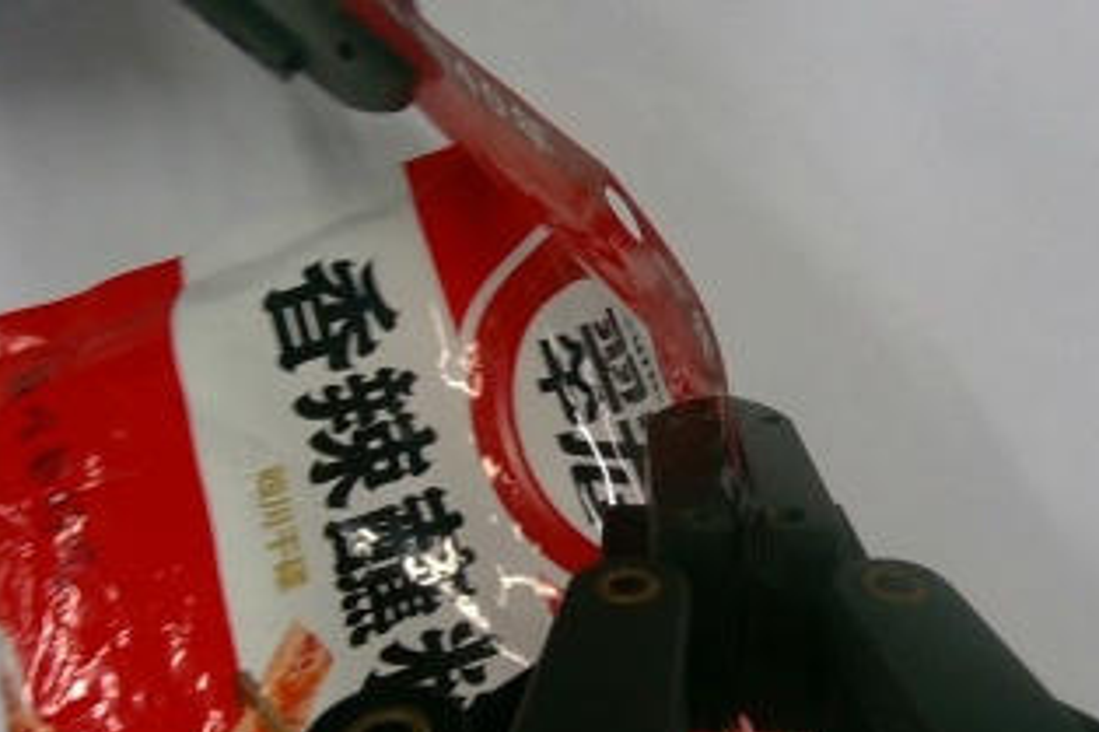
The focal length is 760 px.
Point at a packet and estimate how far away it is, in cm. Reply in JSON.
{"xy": [288, 446], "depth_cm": 15.9}
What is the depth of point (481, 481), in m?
0.157
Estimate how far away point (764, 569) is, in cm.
8.0
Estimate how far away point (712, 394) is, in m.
0.132
